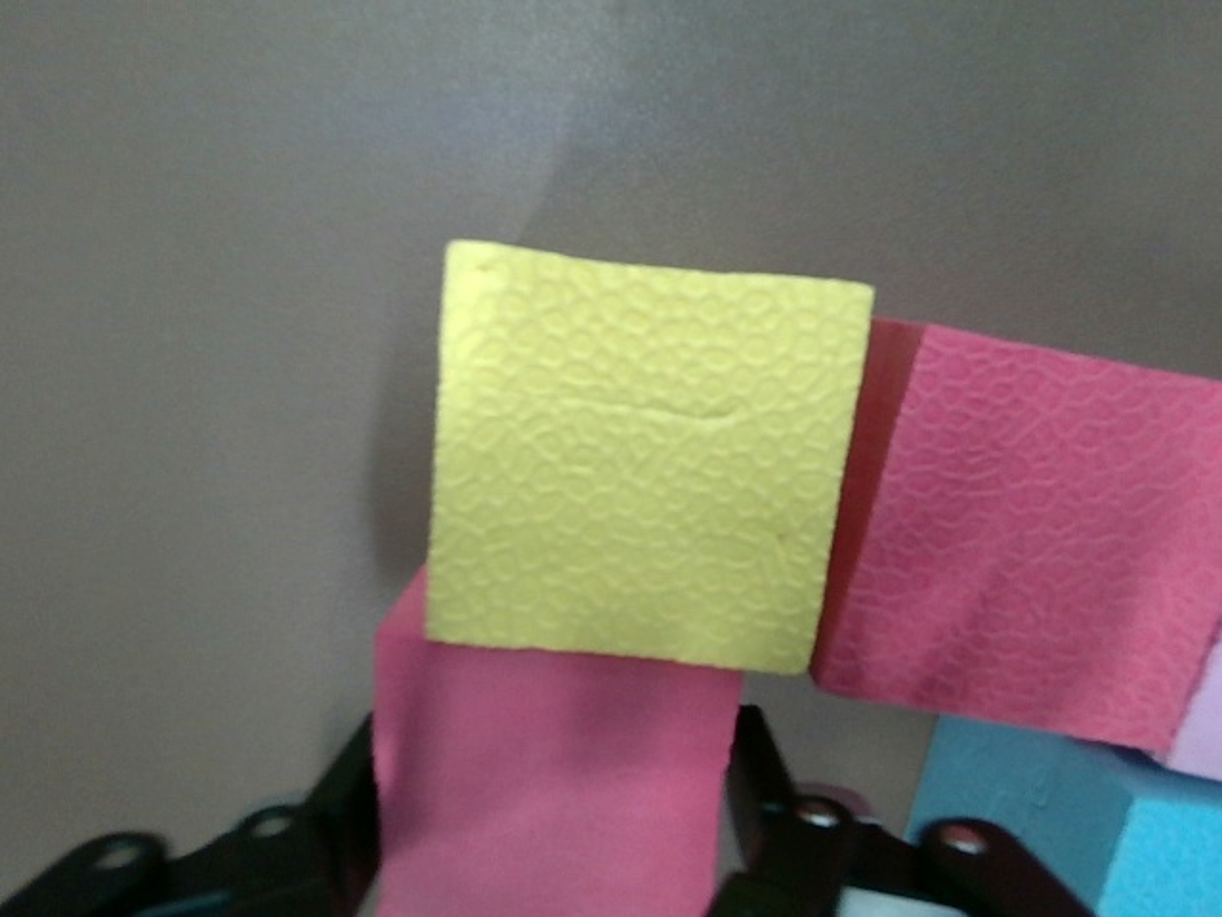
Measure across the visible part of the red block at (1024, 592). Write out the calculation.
True span ≈ 5.7 cm
Edges: (1000, 720), (1070, 356)
Span in pixels = √((1070 − 1000)² + (720 − 356)²) = 371 px
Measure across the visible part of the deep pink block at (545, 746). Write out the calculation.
True span ≈ 5.9 cm
Edges: (373, 741), (728, 752)
Span in pixels = √((728 − 373)² + (752 − 741)²) = 355 px
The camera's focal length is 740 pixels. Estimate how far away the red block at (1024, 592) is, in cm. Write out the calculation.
Distance = focal length × true span / span in pixels = 740 × 5.7 / 371 = 11.4 cm
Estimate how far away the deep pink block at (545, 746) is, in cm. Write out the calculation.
Distance = focal length × true span / span in pixels = 740 × 5.9 / 355 = 12.3 cm
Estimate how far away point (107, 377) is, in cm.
16.7
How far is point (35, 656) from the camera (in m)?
0.18
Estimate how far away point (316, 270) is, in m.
0.16
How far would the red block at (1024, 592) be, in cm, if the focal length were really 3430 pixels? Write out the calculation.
Distance = focal length × true span / span in pixels = 3430 × 5.7 / 371 = 52.7 cm
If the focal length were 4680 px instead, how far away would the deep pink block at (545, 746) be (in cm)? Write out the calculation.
Distance = focal length × true span / span in pixels = 4680 × 5.9 / 355 = 77.8 cm
